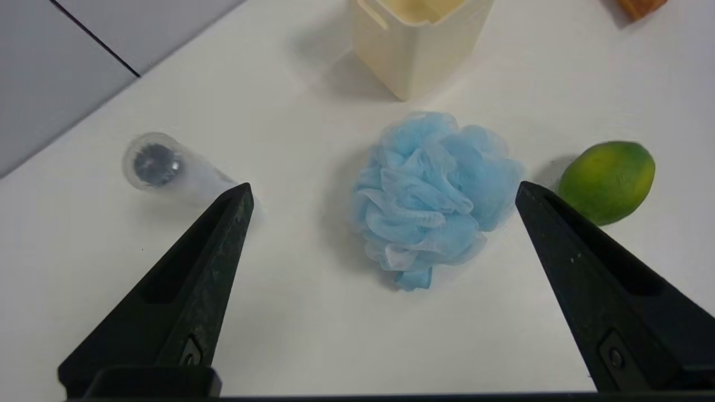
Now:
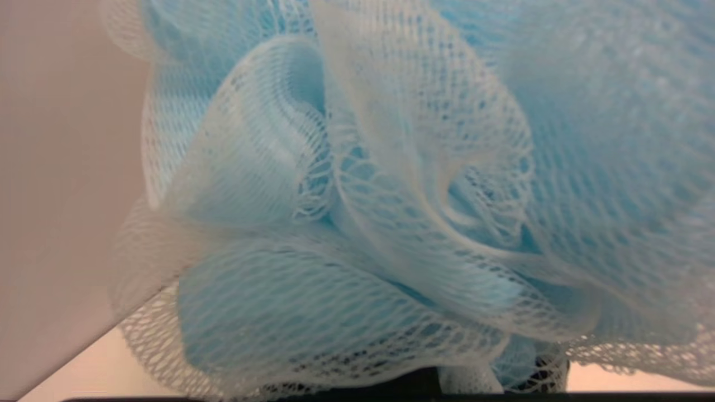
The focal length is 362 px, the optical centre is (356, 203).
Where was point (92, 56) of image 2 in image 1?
out of view
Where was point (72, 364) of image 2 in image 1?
[174, 57]
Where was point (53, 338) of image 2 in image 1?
[165, 24]
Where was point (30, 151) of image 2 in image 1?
out of view
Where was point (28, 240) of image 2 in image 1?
out of view
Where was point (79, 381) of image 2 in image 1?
[182, 67]
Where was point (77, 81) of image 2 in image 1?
out of view
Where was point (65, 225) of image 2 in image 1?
out of view
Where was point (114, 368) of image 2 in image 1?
[206, 60]
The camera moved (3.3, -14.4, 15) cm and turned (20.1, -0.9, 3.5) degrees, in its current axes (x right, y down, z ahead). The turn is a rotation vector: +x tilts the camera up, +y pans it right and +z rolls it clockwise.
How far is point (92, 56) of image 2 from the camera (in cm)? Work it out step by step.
In image 1: out of view, so can't triangulate
Depth by eye: about 19.0 cm
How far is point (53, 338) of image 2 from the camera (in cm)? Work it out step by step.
In image 1: (165, 24)
Lens distortion: small
With the camera's turn undone = (165, 24) rotated by (-20.1, 0.9, -3.5) degrees = (184, 175)
Shift in y = 175 - 338 = -163 px
Pixels from centre = 175 - 203 = -28 px
Depth = (focal length * move down - pixels from centre * move ahead) / shift = (362 * (-14.4) - (-28) * 15) / (-163) = (-5212.8 - (-420)) / (-163) = -4792.8 / (-163) = 29.4 cm
